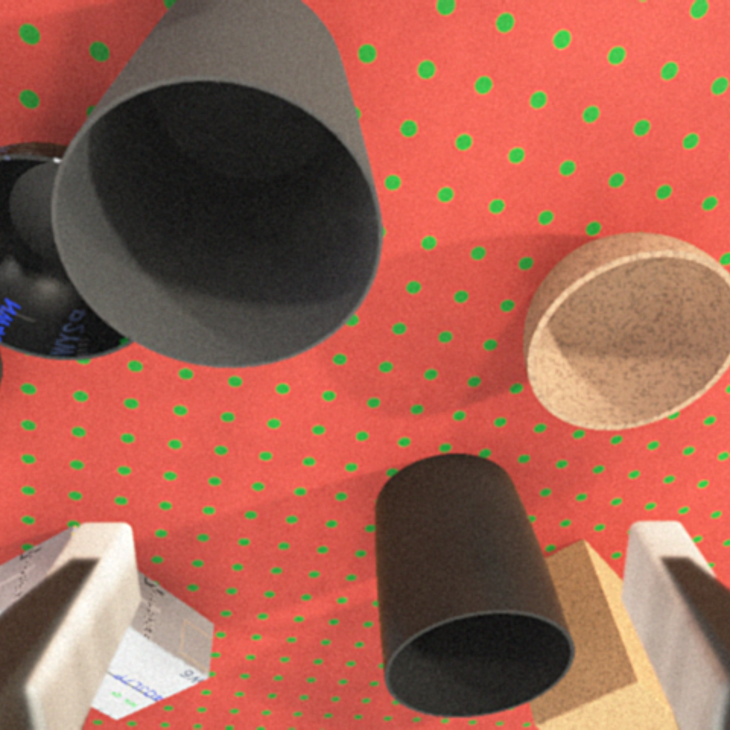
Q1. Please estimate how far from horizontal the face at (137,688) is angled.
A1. 0 degrees

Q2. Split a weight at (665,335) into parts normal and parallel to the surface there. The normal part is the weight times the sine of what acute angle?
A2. 33 degrees

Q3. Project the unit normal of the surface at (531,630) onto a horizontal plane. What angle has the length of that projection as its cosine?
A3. 1 degree

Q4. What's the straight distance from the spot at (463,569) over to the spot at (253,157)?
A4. 21.1 cm

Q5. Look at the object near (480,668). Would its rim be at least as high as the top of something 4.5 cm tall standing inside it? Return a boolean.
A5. true

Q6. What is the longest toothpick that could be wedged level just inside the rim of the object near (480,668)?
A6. 9.1 cm

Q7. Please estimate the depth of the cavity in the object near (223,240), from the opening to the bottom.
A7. 12.6 cm

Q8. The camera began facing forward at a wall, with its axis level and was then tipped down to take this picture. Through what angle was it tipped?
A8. 52 degrees

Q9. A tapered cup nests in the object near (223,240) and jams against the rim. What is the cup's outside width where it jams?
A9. 8.1 cm

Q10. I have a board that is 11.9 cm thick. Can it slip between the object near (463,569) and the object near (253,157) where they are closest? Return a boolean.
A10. true

